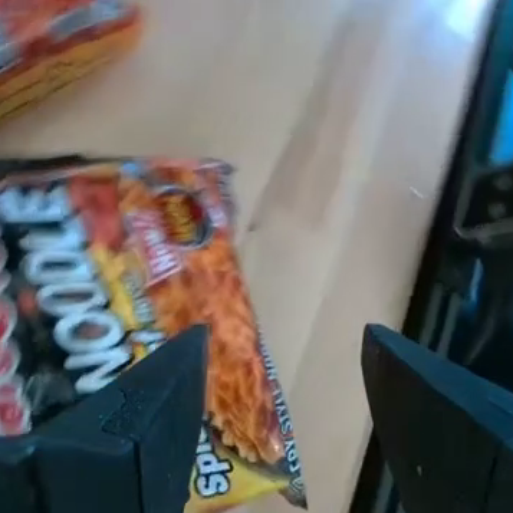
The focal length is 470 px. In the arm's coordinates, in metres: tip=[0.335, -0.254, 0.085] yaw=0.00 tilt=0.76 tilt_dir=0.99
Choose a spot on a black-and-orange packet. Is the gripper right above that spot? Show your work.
Black-and-orange packet: at (76, 328)
Going straight down, the gripper lands at: (164, 360)
Error right in the picture ≈ -0.039 m
Error up in the picture ≈ 0.007 m
Picture right, in the arm's axes = (cos(yaw), sin(yaw)) = (cos(0.00), sin(0.00)) = (1.000, 0.000)
Picture up, in the arm's axes = (-sin(yaw), cos(yaw)) = (0.000, 1.000)
Move = error right · picture right + error up · picture up = -0.039 · (1.000, 0.000) + 0.007 · (0.000, 1.000) = (-0.039, 0.007) m
Goal = tip + move = (0.335, -0.254) + (-0.039, 0.007) = (0.296, -0.247) m
Length of the move = √((-0.039)² + 0.007²) = 0.040 m
Lined up (within 0.02 m)? 0.040 ≥ 0.02, so no
